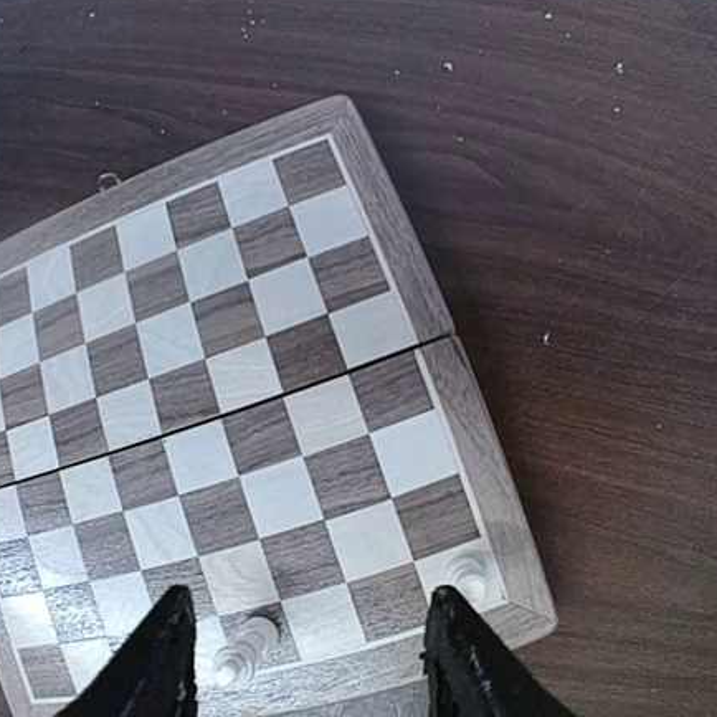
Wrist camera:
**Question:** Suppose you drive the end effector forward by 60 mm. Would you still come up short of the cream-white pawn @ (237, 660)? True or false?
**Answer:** false

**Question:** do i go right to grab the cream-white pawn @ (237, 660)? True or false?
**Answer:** false

